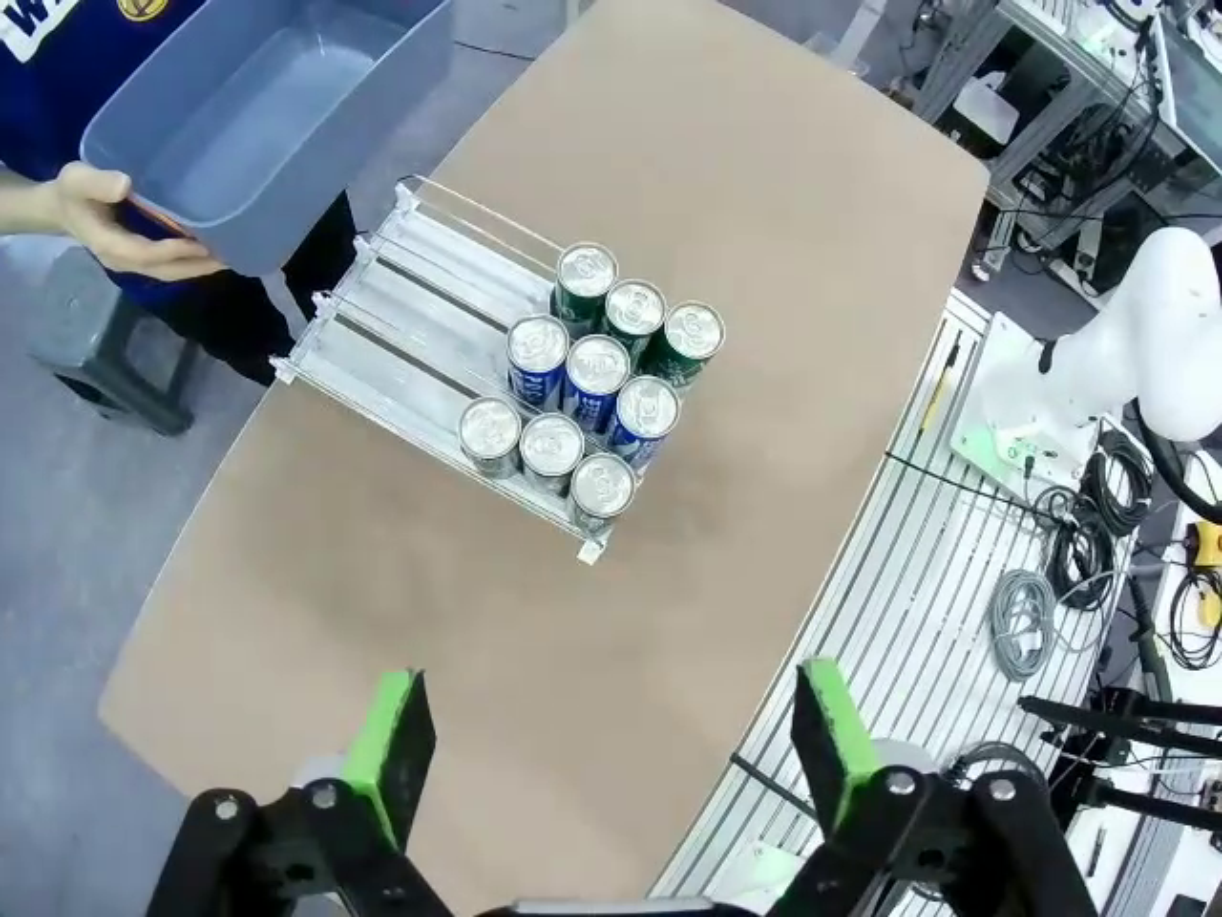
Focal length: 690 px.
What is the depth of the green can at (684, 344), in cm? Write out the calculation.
Physical size ≈ 4.6 cm
Edge pixels: (661, 329), (707, 360)
Apparent size = √((707 - 661)² + (360 - 329)²) = 55 px
Distance from the camera = focal length · physical size / apparent size = 690 · 4.6 / 55 = 57.7 cm
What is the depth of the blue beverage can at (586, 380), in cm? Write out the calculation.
Physical size ≈ 4.4 cm
Edge pixels: (565, 371), (616, 393)
Apparent size = √((616 - 565)² + (393 - 371)²) = 56 px
Distance from the camera = focal length · physical size / apparent size = 690 · 4.4 / 56 = 54.2 cm
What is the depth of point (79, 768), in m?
1.260
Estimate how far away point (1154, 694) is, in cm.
77.6
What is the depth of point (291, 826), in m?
0.087
